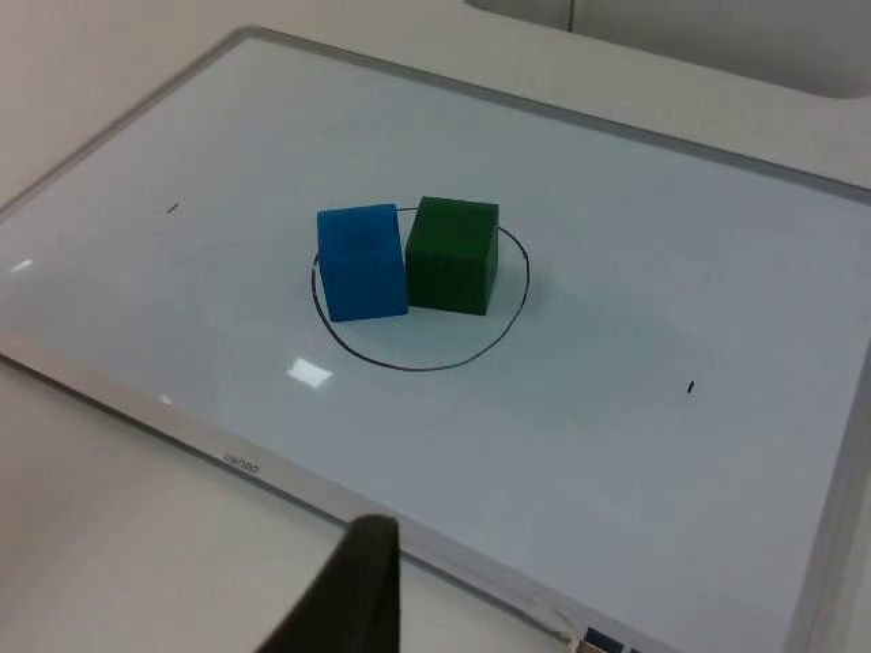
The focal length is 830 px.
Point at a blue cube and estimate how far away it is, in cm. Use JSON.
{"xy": [358, 238], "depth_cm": 48.9}
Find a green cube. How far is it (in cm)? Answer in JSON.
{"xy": [452, 248], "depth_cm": 48.0}
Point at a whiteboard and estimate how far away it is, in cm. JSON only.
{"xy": [558, 470], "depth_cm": 44.1}
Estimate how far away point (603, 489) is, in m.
0.432
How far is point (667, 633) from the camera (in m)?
0.382
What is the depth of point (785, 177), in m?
0.593
